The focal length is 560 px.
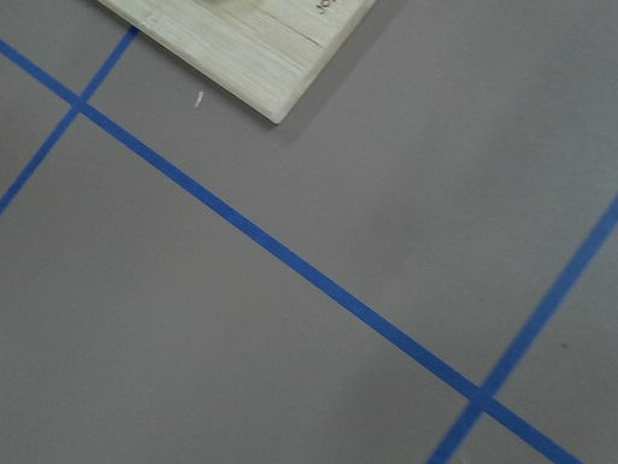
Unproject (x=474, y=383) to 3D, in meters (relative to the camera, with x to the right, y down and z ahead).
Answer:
(0.104, 0.096, 0.347)

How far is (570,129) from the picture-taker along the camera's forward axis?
1.220 feet

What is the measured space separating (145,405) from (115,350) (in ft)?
0.159

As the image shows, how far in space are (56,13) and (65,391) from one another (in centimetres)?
33.3

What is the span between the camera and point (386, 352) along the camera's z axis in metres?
0.365

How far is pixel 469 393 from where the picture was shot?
1.135 ft

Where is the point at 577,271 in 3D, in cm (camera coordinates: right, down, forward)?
(16.9, 2.5, 34.9)

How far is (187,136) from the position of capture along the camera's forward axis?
44.4 centimetres

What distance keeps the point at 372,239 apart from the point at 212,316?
0.420 feet

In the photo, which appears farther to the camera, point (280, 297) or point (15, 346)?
point (15, 346)

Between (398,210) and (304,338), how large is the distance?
110mm

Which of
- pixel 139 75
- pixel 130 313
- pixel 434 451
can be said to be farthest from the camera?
pixel 139 75

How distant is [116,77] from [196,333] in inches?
9.11

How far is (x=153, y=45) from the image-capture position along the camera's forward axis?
476 mm

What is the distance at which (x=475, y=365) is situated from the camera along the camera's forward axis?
349 mm

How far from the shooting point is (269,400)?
1.233 ft

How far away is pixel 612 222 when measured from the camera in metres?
0.351

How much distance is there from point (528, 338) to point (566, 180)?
0.106m

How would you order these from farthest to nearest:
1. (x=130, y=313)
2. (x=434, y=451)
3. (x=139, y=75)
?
1. (x=139, y=75)
2. (x=130, y=313)
3. (x=434, y=451)

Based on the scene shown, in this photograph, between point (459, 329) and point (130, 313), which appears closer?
point (459, 329)

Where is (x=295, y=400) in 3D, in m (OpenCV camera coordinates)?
(-0.009, 0.114, 0.371)

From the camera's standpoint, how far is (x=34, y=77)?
497mm
